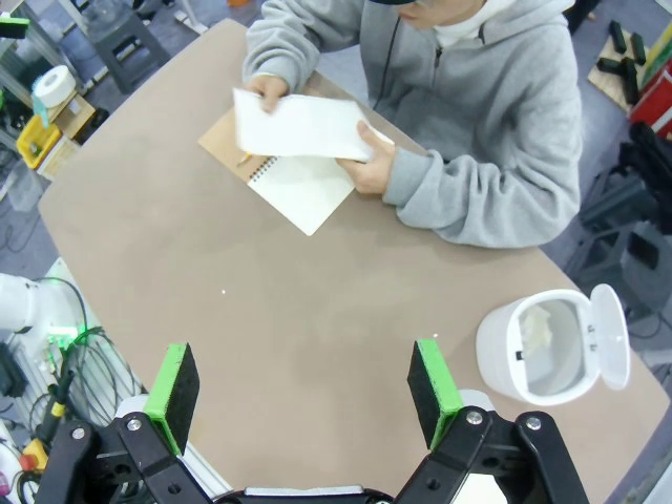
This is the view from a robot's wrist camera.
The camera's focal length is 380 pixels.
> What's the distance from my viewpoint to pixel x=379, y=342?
53.4 cm
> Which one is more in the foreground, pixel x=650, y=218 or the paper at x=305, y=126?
the paper at x=305, y=126
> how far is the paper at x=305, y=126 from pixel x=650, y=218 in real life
132.1 cm
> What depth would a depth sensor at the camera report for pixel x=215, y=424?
52.5 cm
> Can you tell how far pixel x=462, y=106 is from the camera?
61.5 cm
